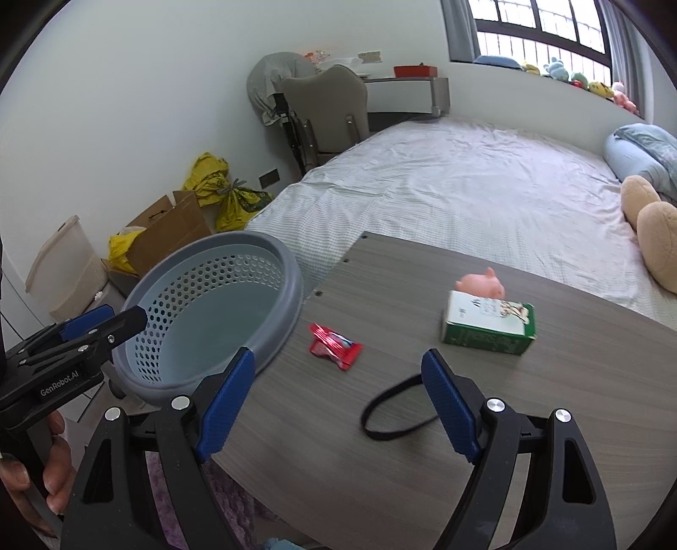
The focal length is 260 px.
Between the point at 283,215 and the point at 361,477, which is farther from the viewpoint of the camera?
the point at 283,215

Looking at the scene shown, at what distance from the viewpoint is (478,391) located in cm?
8.0

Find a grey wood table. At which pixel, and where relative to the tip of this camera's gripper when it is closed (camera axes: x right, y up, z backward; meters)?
(423,465), offset (0.057, -0.089, -0.011)

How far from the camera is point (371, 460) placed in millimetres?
151

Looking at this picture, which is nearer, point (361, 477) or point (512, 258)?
point (361, 477)

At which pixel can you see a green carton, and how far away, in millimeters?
[486,328], 177 millimeters

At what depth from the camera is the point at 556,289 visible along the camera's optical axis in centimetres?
21.3

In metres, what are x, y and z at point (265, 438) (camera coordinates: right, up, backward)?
(-0.058, -0.122, -0.173)

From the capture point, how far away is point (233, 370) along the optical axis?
9.4cm

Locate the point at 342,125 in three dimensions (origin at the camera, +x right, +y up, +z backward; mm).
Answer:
(17, 781, -1113)

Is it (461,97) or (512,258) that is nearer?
(512,258)

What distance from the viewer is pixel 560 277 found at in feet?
1.083

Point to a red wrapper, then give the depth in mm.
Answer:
[334, 342], 213 mm

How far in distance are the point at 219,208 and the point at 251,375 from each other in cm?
140.8

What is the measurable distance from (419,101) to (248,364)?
1.402 metres

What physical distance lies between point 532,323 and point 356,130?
121.6cm

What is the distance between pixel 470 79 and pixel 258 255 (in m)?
1.662

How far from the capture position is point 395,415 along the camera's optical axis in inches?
6.78

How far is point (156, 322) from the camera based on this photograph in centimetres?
32.7

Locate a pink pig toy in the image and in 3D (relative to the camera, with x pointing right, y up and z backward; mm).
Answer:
(482, 283), at (129, 0, -209)

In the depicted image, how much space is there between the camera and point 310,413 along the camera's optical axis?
18.5 cm
